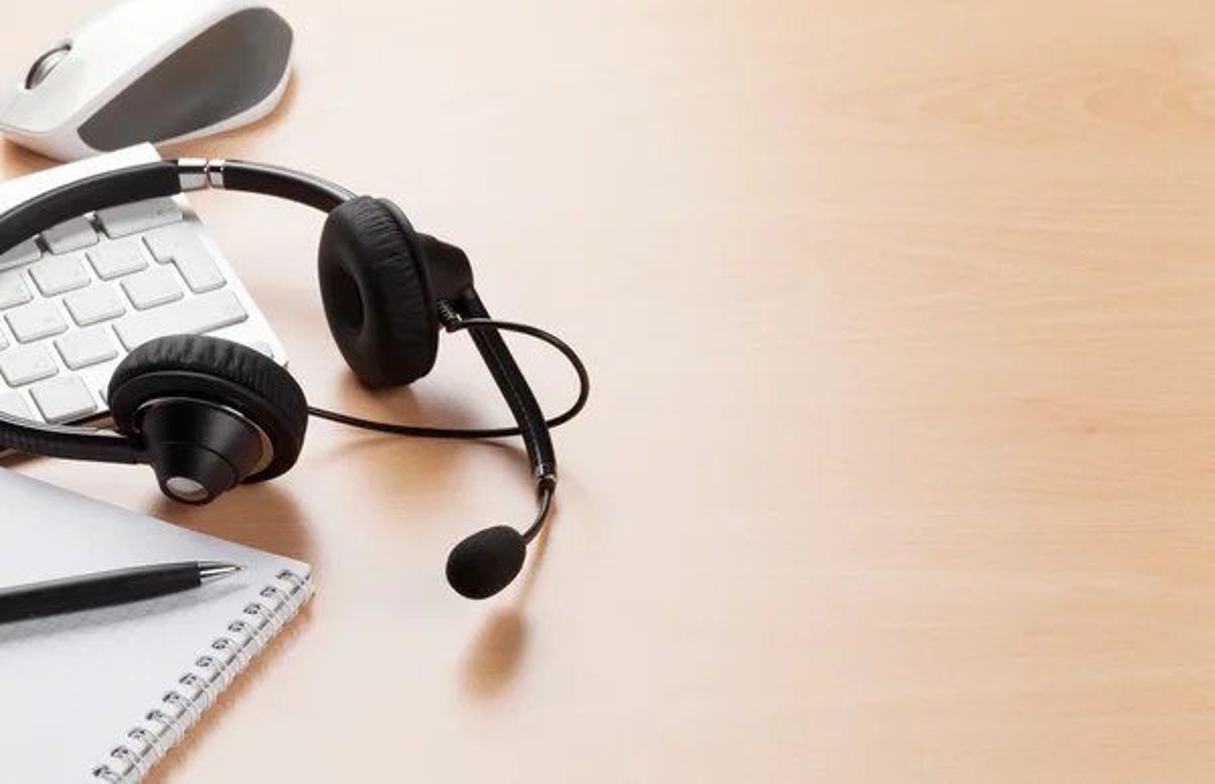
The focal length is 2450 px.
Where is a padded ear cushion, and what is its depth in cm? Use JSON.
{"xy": [215, 385], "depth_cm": 71.2}
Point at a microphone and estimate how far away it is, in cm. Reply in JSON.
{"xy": [495, 554], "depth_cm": 71.3}
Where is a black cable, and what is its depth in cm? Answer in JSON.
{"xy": [478, 432], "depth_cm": 78.5}
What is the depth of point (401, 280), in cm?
75.4
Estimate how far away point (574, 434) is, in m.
0.788
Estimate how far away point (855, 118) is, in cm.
94.2
